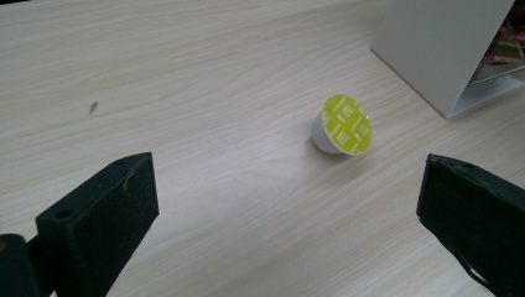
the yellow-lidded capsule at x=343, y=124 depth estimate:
22.3 cm.
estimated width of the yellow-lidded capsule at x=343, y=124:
4.9 cm.
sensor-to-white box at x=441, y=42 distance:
25.8 cm.
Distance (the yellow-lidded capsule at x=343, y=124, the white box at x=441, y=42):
13.9 cm.
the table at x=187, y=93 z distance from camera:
27.3 cm.
